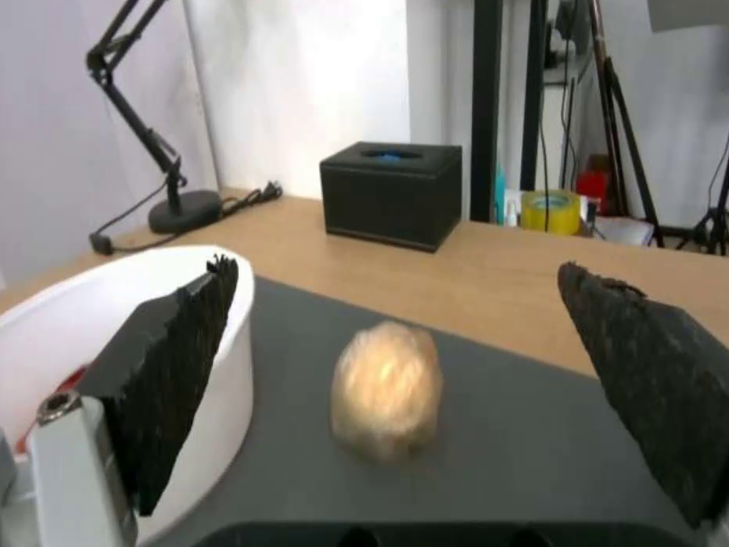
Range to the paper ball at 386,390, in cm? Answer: 28.2 centimetres
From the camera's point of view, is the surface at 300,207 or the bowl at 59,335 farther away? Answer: The surface at 300,207
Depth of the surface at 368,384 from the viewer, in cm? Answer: 28.6 centimetres
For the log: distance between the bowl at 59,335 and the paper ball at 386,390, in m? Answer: 0.309 metres
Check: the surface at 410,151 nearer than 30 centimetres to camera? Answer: No
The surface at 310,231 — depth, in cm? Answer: 68.1 centimetres
